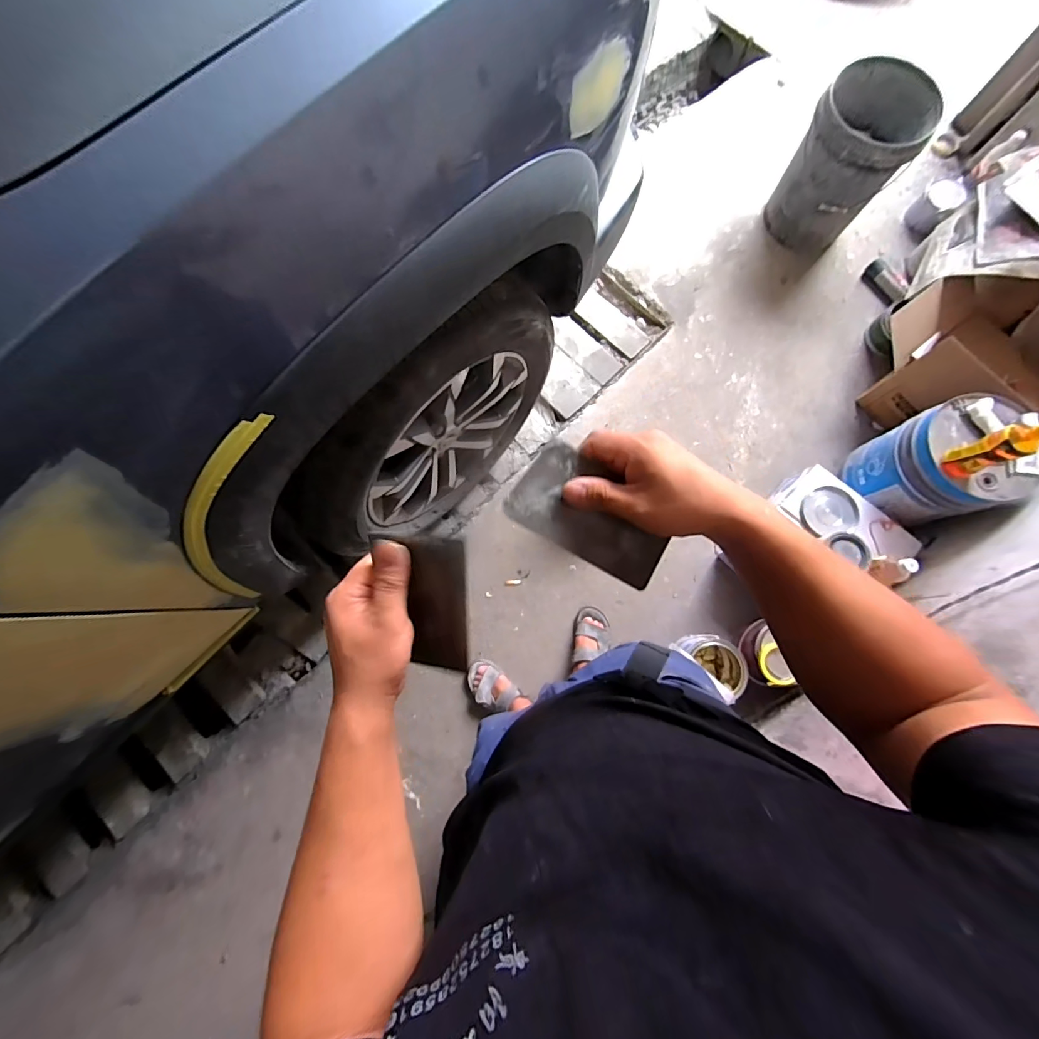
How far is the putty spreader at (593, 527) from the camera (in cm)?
35.4
